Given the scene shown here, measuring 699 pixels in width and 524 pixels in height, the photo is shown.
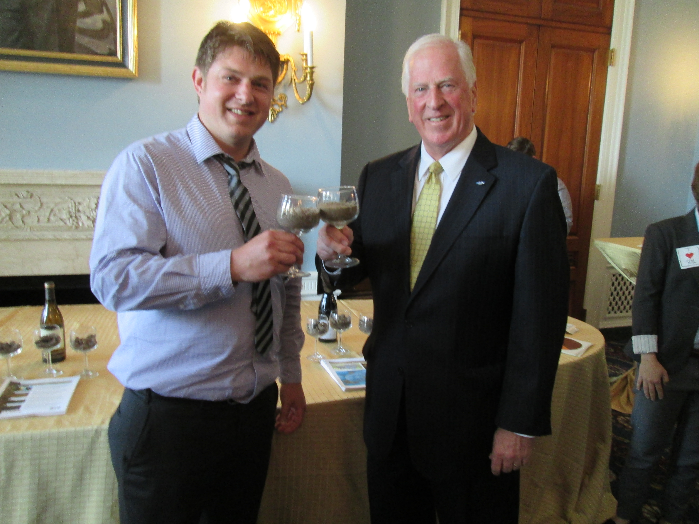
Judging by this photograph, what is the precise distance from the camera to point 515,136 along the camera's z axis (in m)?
4.59

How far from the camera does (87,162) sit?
10.9ft

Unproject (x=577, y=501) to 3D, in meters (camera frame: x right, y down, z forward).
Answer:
(0.99, 1.03, 2.10)

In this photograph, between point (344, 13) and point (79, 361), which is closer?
point (79, 361)

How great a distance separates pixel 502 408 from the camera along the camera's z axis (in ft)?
4.16

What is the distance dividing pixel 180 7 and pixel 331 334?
255cm

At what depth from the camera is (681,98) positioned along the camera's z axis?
197 inches

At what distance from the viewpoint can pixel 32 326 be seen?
221 centimetres

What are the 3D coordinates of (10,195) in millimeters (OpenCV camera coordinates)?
(-2237, -438, 3197)

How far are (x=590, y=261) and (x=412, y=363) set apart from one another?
4.34m

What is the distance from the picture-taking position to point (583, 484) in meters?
2.12

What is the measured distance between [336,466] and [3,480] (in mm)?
944

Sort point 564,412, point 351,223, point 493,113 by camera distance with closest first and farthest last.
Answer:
point 351,223 < point 564,412 < point 493,113

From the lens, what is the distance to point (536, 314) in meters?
1.21

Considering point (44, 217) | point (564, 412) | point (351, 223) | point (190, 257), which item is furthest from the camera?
point (44, 217)

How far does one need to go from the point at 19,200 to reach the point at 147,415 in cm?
280

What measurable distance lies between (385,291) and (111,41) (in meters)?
2.85

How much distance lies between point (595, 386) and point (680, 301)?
480mm

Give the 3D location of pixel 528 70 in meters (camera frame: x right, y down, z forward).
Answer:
(1.67, -1.79, 4.53)

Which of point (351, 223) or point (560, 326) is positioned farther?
point (351, 223)

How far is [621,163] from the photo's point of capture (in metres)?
4.98

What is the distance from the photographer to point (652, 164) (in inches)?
199

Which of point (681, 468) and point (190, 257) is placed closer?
point (190, 257)
